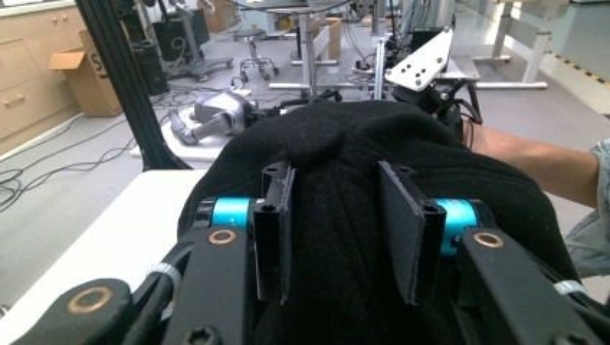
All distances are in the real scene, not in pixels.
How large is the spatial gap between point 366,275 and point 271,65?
360.9cm

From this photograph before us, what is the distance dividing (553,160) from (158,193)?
582mm

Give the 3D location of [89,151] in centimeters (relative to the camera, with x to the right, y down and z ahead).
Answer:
(-149.3, -14.5, 214.8)

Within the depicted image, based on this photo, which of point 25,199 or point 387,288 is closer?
point 387,288

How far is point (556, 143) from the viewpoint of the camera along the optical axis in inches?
76.17

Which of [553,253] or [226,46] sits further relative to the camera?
[226,46]

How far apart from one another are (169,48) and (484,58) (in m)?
3.49

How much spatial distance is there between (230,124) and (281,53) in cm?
233.6

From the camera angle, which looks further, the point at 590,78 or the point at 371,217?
the point at 590,78

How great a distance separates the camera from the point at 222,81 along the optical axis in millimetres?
3295

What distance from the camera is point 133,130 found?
1.26 metres

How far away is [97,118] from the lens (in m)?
2.64

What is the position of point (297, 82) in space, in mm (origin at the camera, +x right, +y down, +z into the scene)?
(-79, -868, 3014)

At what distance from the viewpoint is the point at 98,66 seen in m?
2.46

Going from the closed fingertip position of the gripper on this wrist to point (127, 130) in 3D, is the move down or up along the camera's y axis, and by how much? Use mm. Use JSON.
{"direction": "up", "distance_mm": 337}

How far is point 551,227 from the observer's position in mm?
102

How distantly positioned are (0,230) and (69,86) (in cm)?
160.0

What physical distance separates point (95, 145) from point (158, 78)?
1.19 metres

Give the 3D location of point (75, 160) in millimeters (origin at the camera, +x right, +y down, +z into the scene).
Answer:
(-1526, -82, 2057)

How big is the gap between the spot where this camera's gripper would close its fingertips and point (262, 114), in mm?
1988

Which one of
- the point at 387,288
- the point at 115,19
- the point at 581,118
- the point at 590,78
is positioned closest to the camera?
the point at 387,288

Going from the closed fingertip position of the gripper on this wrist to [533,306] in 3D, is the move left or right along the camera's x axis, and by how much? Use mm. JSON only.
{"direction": "right", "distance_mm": 29}

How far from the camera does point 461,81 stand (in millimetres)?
306

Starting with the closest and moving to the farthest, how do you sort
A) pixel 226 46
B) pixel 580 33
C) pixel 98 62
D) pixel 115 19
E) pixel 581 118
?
pixel 115 19 → pixel 581 118 → pixel 98 62 → pixel 580 33 → pixel 226 46

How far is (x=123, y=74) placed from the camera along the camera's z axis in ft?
3.77

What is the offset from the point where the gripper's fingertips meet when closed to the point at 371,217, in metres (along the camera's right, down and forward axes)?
(0.012, 0.007, -0.011)

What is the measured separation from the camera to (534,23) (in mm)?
2694
